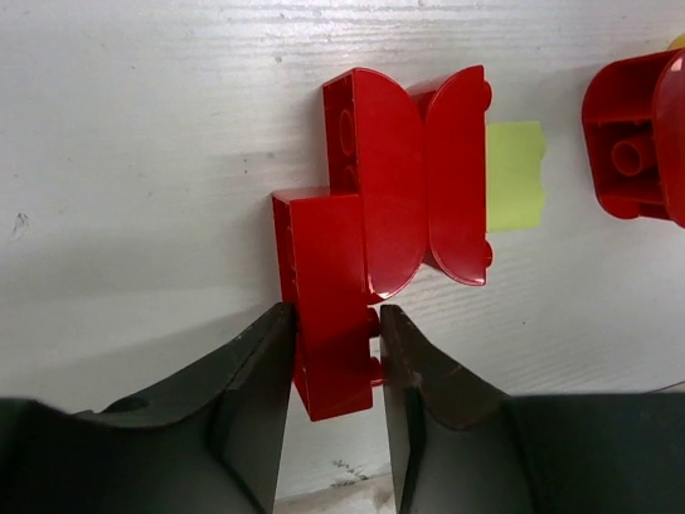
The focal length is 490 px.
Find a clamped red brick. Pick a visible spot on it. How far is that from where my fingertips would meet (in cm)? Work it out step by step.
Where the fingertips would meet: at (343, 309), depth: about 14.9 cm
Clamped red brick: at (660, 112), depth: about 15.7 cm
Ahead = object depth - fingertip depth = 15.7 - 14.9 = 0.8 cm
Right of the fingertips: about 10.2 cm
Down from the fingertips: about -6.2 cm
Distance = sqrt(ahead^2 + right^2 + down^2) = sqrt(0.8^2 + 10.2^2 + (-6.2)^2) = 12.0 cm
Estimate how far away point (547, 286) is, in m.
0.196
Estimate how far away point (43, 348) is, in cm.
14.1
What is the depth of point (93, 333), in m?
0.145
